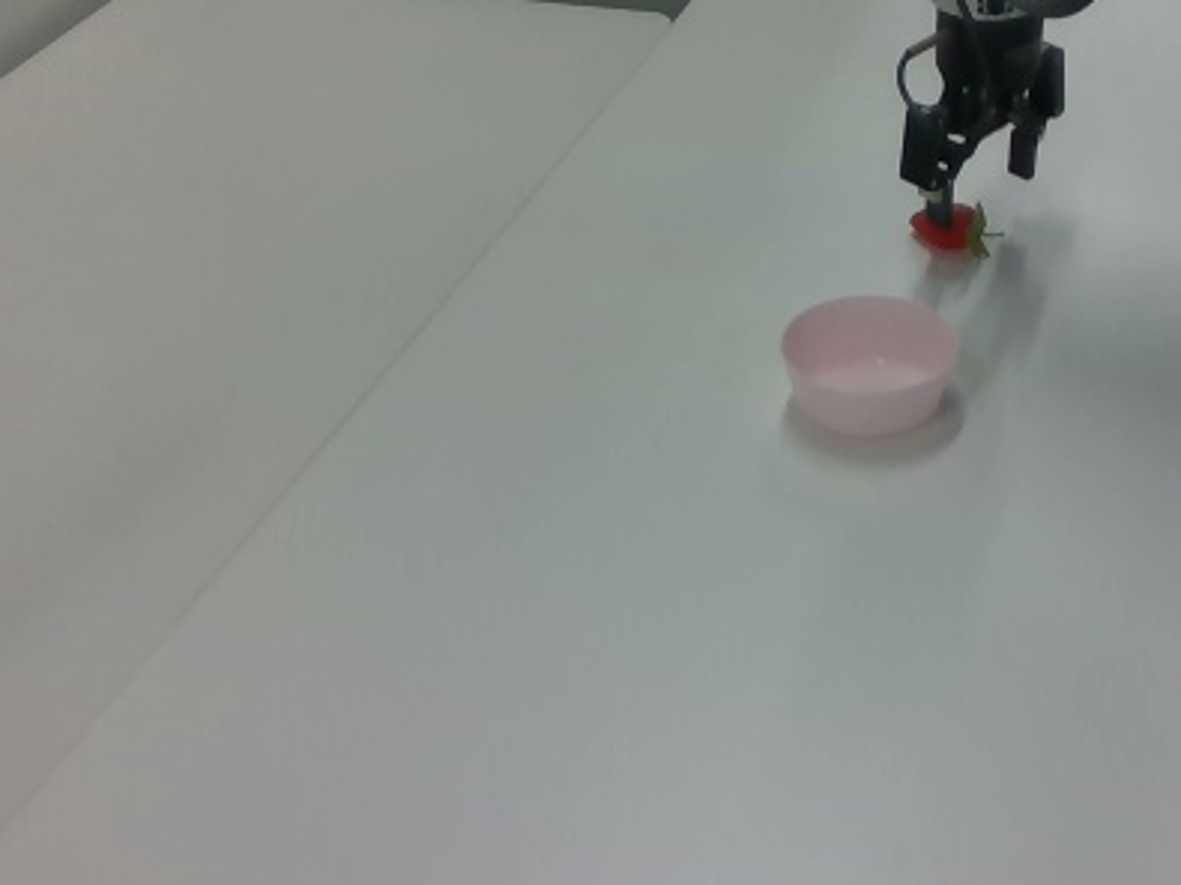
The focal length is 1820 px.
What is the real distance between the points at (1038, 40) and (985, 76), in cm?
4.5
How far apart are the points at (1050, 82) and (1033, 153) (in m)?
0.06
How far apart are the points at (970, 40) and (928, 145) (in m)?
0.08
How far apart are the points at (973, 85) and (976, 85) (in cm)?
0.2
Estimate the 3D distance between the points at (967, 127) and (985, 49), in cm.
6.7
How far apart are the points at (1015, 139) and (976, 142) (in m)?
0.09
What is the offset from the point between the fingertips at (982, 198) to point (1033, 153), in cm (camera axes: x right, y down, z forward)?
3.8, -3.4, -0.1
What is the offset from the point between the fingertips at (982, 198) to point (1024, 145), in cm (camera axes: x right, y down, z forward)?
3.2, -4.1, 0.1
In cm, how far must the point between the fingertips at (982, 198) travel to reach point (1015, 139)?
5.3
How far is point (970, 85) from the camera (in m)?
1.28
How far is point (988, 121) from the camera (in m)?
1.31
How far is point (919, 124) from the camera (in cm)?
129.4
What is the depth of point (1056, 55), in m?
1.34
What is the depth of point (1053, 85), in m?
1.35
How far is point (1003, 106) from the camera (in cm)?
132.7
